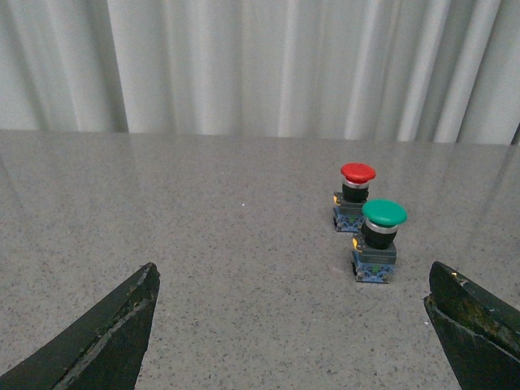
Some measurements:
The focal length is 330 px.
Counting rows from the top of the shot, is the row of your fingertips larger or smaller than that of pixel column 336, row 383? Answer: Smaller.
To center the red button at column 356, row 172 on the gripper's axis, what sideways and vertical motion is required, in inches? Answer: right: 3.8, down: 3.2
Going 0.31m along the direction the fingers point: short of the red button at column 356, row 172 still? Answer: Nope.
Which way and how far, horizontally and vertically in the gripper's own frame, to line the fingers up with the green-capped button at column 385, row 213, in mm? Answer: right: 96, down: 75
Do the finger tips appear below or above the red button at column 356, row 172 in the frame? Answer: Below.
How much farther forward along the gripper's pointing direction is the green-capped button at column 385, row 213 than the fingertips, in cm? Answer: 15.0
